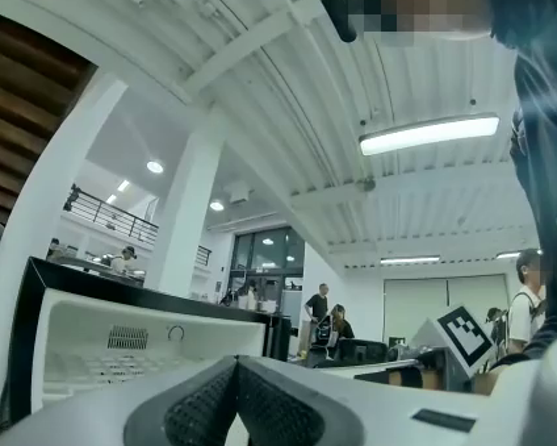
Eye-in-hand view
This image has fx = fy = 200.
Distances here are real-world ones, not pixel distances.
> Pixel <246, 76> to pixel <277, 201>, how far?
about 152.5 cm
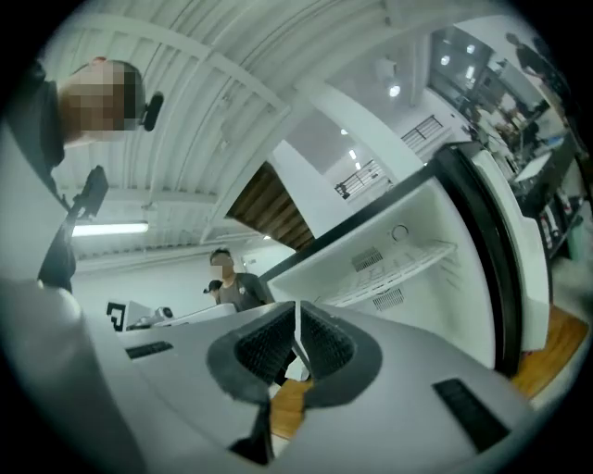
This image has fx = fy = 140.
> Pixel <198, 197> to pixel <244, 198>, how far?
about 75.4 cm
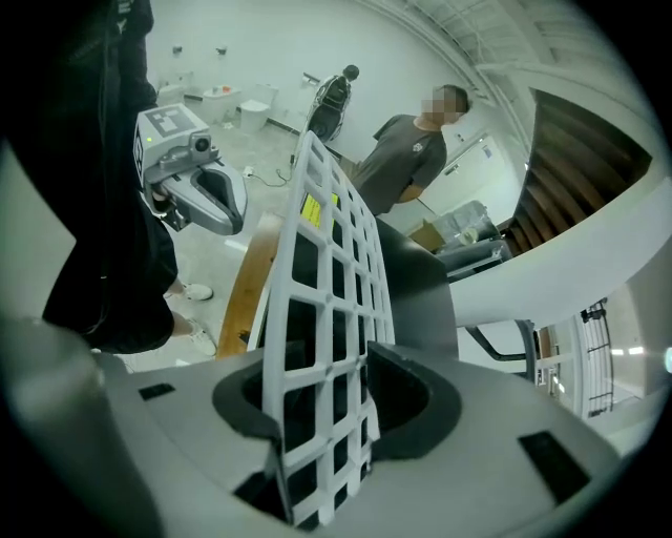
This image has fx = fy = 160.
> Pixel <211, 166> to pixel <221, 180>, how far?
about 2.5 cm
